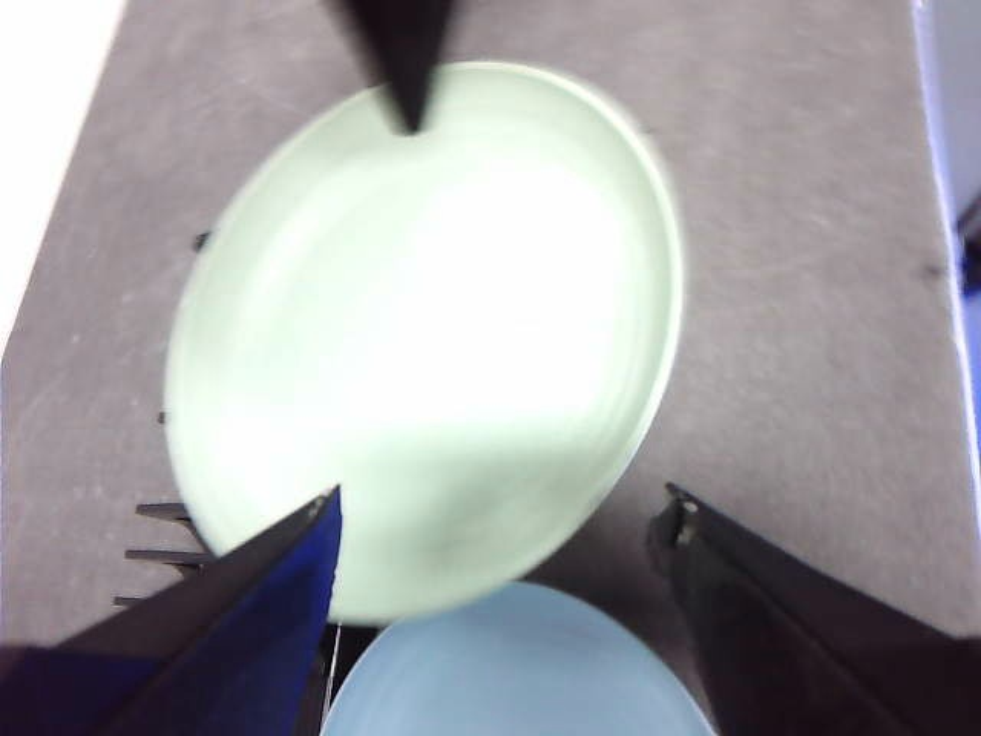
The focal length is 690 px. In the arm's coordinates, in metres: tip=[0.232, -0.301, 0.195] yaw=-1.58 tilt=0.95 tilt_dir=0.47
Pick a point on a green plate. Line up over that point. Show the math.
Green plate: pixel (431, 328)
Going straight down, the gripper lands at: (760, 609)
Gap right in the picture: about -0.082 m
Gap up in the picture: about 0.100 m
Picture right, in the arm's axes = (cos(yaw), sin(yaw)) = (cos(-1.58), sin(-1.58)) = (-0.009, -1.000)
Picture up, in the arm's axes = (-sin(yaw), cos(yaw)) = (1.000, -0.009)
Move = gap right * picture right + gap up * picture up = -0.082 * (-0.009, -1.000) + 0.100 * (1.000, -0.009) = (0.101, 0.081) m
Goal = tip + move = (0.232, -0.301) + (0.101, 0.081) = (0.333, -0.220) m
Length of the move = sqrt(0.101^2 + 0.081^2) = 0.129 m
Already lined up (within 0.02 m)? 0.129 >= 0.02, so no
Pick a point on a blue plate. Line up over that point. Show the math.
Blue plate: pixel (514, 667)
Going straight down, the gripper lands at: (760, 609)
Gap right in the picture: about -0.110 m
Gap up in the picture: about -0.017 m
Picture right, in the arm's axes = (cos(yaw), sin(yaw)) = (cos(-1.58), sin(-1.58)) = (-0.009, -1.000)
Picture up, in the arm's axes = (-sin(yaw), cos(yaw)) = (1.000, -0.009)
Move = gap right * picture right + gap up * picture up = -0.110 * (-0.009, -1.000) + (-0.017) * (1.000, -0.009) = (-0.016, 0.110) m
Goal = tip + move = (0.232, -0.301) + (-0.016, 0.110) = (0.216, -0.191) m
Length of the move = sqrt((-0.016)^2 + 0.110^2) = 0.111 m
Already lined up (within 0.02 m)? 0.111 >= 0.02, so no
